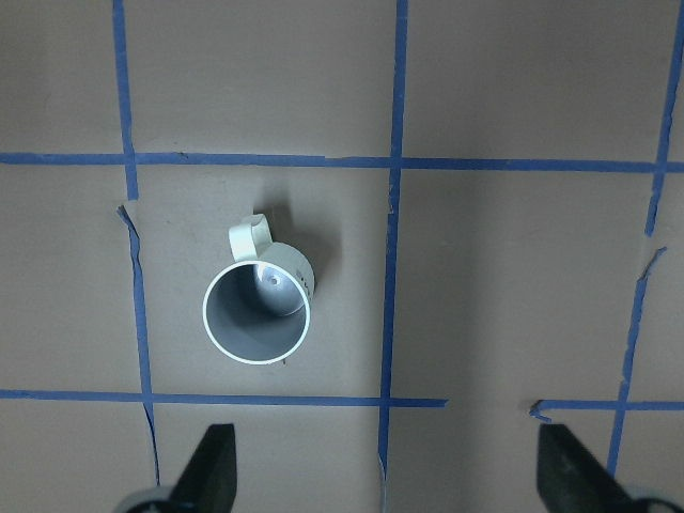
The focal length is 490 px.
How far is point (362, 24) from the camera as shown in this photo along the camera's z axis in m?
0.414

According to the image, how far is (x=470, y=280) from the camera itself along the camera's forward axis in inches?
18.40

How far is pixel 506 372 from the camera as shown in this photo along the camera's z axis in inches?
19.28

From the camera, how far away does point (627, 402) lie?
0.498 m

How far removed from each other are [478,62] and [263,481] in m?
0.459

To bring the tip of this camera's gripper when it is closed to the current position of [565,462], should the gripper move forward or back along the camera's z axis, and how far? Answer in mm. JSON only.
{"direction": "back", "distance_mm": 34}

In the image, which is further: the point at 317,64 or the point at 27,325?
the point at 27,325

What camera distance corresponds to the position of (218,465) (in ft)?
0.415

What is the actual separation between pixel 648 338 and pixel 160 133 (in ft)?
1.632

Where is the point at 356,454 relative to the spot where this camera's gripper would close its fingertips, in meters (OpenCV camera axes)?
(-0.002, 0.148, 0.351)

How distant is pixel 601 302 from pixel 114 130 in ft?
1.559

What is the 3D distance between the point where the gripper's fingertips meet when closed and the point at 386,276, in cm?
30.9

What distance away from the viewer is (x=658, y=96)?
16.86 inches

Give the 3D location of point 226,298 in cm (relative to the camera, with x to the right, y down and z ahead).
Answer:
(-10.2, 3.6, 41.7)

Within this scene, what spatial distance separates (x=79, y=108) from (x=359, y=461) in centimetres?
42.9

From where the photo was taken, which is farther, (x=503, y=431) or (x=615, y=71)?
(x=503, y=431)

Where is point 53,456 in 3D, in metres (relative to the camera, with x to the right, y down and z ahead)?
(-0.304, 0.209, 0.512)

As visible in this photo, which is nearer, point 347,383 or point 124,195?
point 124,195

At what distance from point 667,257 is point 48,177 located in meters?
0.574

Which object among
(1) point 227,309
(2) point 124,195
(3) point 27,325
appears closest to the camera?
(1) point 227,309

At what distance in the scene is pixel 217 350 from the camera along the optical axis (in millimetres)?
484

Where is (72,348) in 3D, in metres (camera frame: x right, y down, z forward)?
(-0.269, 0.091, 0.483)

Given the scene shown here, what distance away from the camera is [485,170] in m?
0.443

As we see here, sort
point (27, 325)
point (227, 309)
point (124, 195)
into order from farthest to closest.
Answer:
point (27, 325) > point (124, 195) > point (227, 309)

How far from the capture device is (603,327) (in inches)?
18.85

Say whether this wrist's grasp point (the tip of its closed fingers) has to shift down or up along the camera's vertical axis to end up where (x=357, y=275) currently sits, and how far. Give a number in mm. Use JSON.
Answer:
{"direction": "up", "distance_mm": 40}

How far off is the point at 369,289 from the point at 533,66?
0.243 meters
